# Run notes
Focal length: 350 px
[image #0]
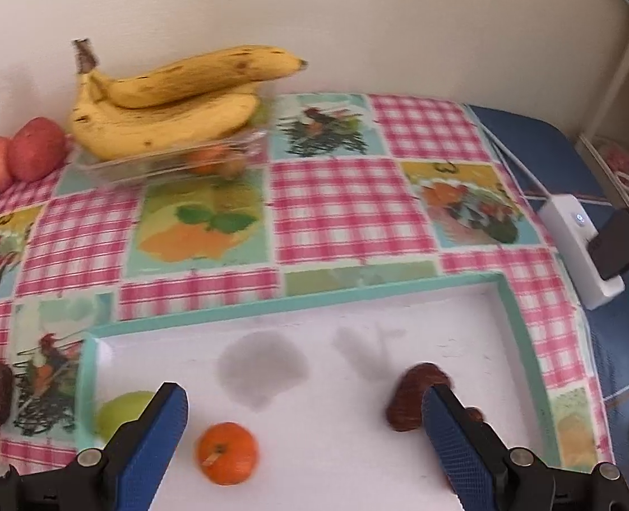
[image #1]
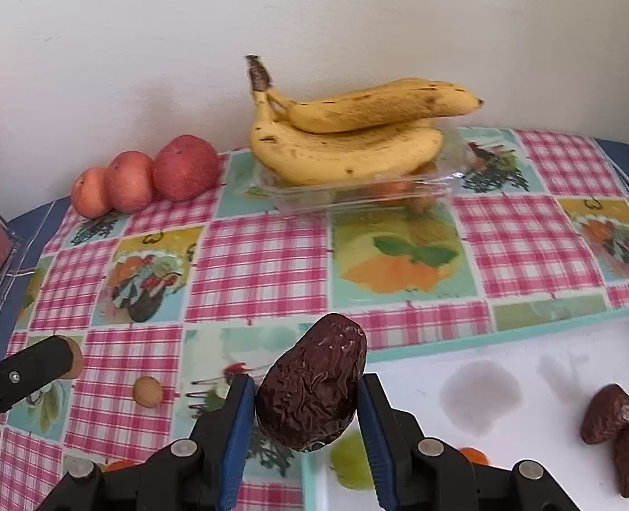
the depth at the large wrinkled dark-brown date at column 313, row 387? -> 109 mm
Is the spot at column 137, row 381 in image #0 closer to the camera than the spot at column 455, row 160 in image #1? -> Yes
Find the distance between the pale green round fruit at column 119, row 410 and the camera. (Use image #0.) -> 152 mm
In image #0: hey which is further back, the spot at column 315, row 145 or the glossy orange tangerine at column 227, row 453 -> The spot at column 315, row 145
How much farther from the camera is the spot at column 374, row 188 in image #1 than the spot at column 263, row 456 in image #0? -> 90 mm
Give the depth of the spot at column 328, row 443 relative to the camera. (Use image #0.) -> 181 mm
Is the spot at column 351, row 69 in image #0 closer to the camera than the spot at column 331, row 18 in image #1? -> No
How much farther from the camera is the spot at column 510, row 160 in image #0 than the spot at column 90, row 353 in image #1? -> 72 mm
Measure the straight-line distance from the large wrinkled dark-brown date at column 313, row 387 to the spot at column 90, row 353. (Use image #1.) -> 276 mm
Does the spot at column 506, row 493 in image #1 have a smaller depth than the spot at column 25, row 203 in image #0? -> Yes
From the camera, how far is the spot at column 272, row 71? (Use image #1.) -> 354 mm
